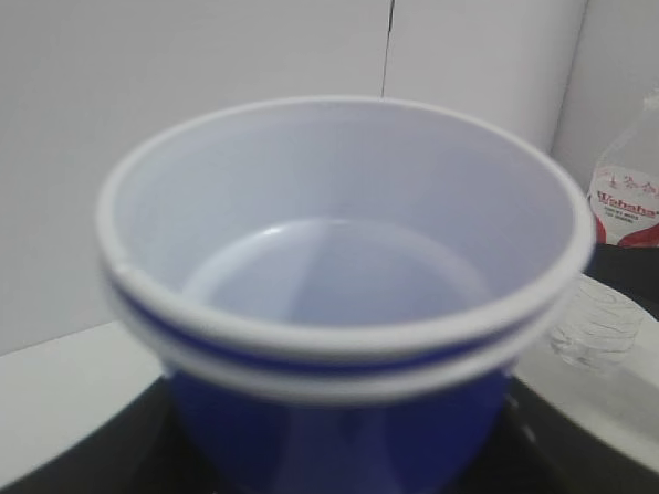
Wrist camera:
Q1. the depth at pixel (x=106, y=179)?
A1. ~0.397 meters

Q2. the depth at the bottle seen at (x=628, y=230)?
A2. ~0.365 meters

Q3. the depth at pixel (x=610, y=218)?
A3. ~0.373 meters

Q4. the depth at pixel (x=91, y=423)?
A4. ~0.361 meters

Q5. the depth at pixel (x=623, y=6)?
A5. ~0.708 meters

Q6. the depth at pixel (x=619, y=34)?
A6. ~0.721 meters

